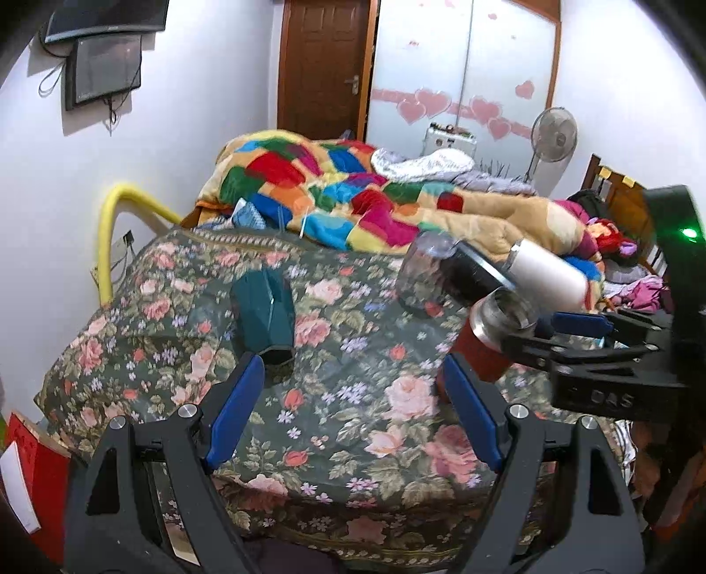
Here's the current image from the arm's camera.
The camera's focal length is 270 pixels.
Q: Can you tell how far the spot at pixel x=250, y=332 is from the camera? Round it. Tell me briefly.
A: 0.25 m from the camera.
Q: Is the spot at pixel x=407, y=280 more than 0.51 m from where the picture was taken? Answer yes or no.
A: No
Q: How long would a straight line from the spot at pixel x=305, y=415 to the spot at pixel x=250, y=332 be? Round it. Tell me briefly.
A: It's about 0.10 m.
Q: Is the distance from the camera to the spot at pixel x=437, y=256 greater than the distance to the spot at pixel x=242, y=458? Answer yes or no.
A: Yes
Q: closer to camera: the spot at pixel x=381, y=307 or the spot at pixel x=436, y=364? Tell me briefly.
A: The spot at pixel x=436, y=364.
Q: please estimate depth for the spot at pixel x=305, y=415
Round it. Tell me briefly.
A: It's about 0.24 m away.
